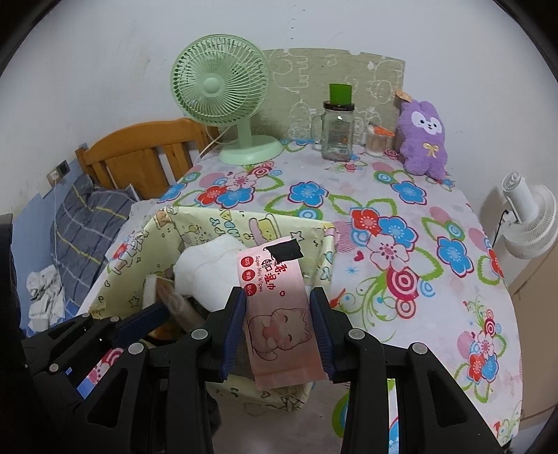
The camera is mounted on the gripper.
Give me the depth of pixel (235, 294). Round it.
Approx. 11 cm.
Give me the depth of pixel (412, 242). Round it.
Approx. 29 cm.
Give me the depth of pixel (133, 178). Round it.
Approx. 81 cm.
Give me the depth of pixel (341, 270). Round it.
Approx. 26 cm.
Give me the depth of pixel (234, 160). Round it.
Approx. 50 cm.
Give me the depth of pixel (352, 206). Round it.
Approx. 35 cm.
